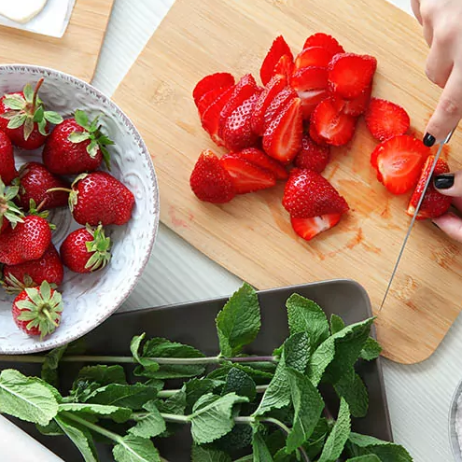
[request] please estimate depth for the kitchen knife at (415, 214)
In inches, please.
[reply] approximately 29.0 inches
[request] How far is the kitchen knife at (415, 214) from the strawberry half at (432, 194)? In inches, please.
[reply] approximately 0.7 inches
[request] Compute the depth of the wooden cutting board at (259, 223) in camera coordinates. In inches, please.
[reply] approximately 29.8 inches
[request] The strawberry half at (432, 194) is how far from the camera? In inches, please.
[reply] approximately 29.2 inches
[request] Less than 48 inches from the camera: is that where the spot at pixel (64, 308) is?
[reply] yes
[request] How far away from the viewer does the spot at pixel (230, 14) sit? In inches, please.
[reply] approximately 30.1 inches
